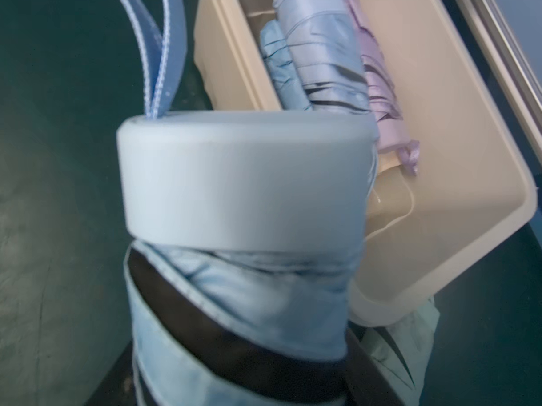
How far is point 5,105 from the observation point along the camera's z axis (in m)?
0.237

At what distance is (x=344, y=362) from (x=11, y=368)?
0.898ft

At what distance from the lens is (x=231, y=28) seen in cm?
19.8

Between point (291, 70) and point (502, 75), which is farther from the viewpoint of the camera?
point (502, 75)

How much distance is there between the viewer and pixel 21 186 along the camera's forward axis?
0.234 m

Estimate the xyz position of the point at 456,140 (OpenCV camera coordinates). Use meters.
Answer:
(0.177, -0.058, 0.312)

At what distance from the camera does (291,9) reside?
0.254 metres

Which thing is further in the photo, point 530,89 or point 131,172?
point 530,89

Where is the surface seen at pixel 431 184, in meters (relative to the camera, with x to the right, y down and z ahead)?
(0.167, -0.020, 0.343)

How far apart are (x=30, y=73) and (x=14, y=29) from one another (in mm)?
47

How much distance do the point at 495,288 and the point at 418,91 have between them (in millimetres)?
296

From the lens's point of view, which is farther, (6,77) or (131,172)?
(6,77)

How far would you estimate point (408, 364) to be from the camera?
1.241 ft

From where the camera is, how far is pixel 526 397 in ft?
1.462

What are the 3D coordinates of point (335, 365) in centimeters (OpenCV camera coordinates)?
(1.3, 3.1, 6.8)

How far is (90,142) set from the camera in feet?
0.869

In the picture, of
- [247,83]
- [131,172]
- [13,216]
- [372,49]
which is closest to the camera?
[131,172]

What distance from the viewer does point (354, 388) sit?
6.9 cm

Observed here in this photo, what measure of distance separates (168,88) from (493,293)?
0.526 meters

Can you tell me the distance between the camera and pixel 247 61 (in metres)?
0.198

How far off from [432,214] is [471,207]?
1.43 inches

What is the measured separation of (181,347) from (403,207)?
35.5 cm

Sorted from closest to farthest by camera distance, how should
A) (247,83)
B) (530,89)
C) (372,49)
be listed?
(247,83) < (372,49) < (530,89)
